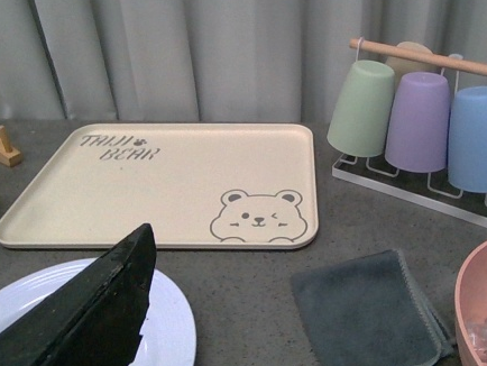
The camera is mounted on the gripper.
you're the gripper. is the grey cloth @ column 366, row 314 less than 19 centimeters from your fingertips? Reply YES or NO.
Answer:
NO
